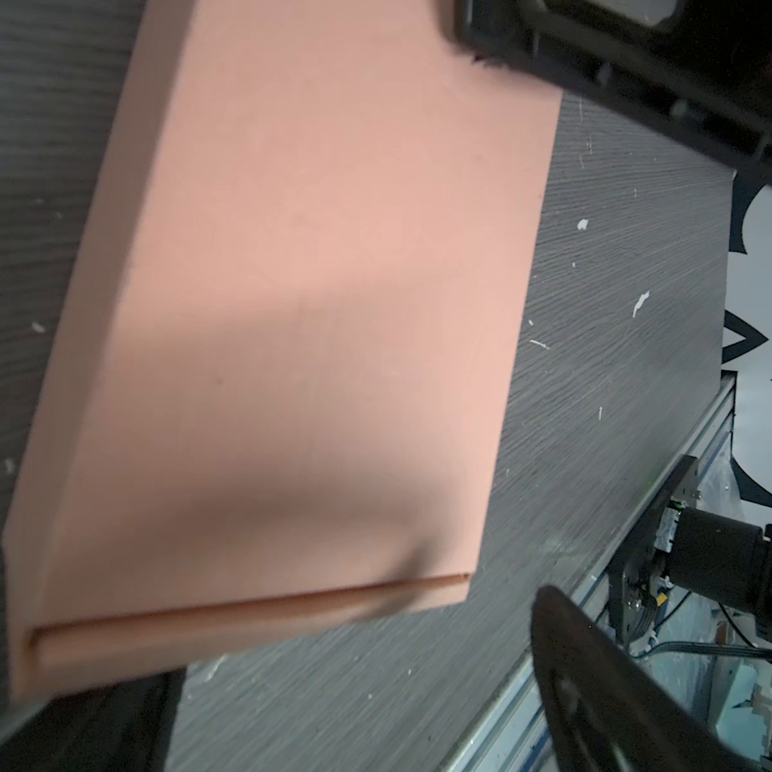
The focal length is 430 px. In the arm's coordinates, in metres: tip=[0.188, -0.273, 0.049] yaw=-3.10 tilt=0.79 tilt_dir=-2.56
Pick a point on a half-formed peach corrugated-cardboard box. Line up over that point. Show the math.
Half-formed peach corrugated-cardboard box: at (251, 496)
Where the gripper would land: (351, 618)
Gap right in the picture ≈ -0.024 m
Gap up in the picture ≈ 0.032 m
Picture right, in the arm's axes = (cos(yaw), sin(yaw)) = (cos(-3.10), sin(-3.10)) = (-0.999, -0.042)
Picture up, in the arm's axes = (-sin(yaw), cos(yaw)) = (0.042, -0.999)
Move = gap right * picture right + gap up * picture up = -0.024 * (-0.999, -0.042) + 0.032 * (0.042, -0.999) = (0.025, -0.031) m
New position = tip + move = (0.188, -0.273) + (0.025, -0.031) = (0.213, -0.304) m
Distance to move = sqrt(0.025^2 + (-0.031)^2) = 0.040 m
Already lined up (within 0.02 m)? 0.040 >= 0.02, so no
